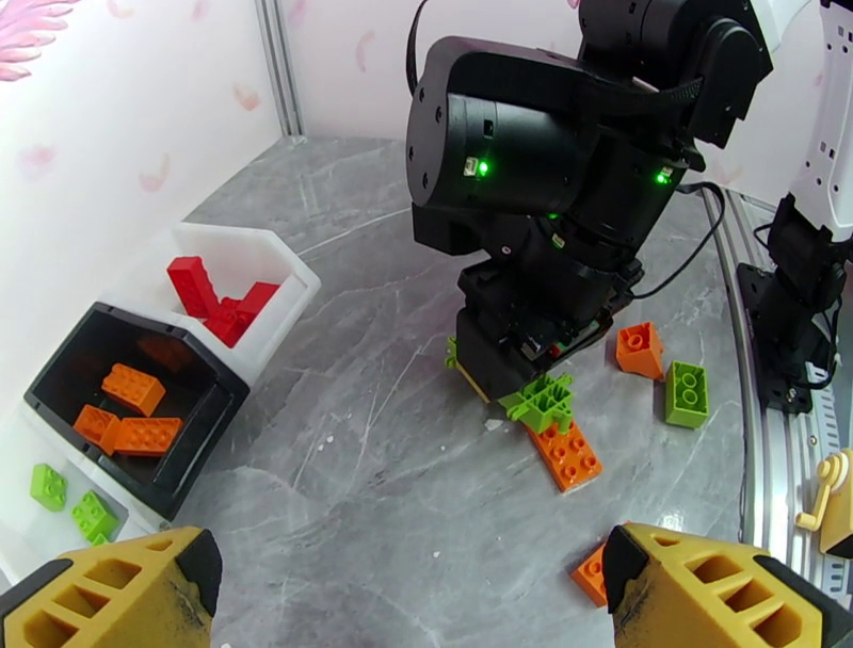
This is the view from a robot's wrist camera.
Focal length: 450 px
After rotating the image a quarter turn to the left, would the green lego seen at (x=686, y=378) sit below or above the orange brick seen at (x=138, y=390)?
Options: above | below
above
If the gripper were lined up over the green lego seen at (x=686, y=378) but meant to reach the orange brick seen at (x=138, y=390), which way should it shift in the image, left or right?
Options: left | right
left
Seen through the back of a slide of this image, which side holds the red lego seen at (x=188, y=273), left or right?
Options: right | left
right
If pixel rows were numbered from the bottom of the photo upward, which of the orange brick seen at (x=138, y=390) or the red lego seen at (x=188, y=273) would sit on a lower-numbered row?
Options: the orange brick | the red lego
the orange brick
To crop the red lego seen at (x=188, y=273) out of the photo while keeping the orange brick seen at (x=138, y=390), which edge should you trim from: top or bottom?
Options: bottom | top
top
